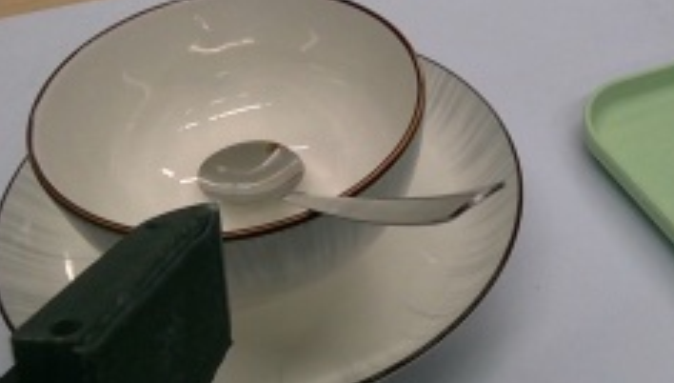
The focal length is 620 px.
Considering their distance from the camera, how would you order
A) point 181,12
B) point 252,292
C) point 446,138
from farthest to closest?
point 446,138 > point 181,12 > point 252,292

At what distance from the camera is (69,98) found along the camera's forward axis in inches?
7.83

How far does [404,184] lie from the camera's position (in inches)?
6.90

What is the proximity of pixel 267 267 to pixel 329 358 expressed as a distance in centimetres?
5.1

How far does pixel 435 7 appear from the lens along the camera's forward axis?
34.5 cm

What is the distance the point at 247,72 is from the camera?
0.745 ft

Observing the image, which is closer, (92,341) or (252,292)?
(92,341)

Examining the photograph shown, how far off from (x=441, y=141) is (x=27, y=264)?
0.501 feet

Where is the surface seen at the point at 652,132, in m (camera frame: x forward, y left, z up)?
(0.260, -0.140, 0.026)

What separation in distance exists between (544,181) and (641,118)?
0.203 ft

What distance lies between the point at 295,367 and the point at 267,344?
15 mm

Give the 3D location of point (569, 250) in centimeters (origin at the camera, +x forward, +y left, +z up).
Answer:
(22.4, -8.7, -2.2)

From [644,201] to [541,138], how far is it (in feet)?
0.186

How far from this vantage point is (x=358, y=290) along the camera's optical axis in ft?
0.705

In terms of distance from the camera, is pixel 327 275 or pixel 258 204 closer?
pixel 327 275

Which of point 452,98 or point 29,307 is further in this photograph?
point 452,98

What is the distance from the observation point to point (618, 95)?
27.1 centimetres

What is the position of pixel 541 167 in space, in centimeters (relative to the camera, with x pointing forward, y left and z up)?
(25.5, -8.6, 1.0)

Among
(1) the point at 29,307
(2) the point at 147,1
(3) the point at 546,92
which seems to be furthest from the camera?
(2) the point at 147,1

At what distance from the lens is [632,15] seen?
328 mm

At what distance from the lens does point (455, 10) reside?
0.342 m

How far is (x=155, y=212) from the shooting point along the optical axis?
21.0 centimetres

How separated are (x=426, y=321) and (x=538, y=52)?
180mm
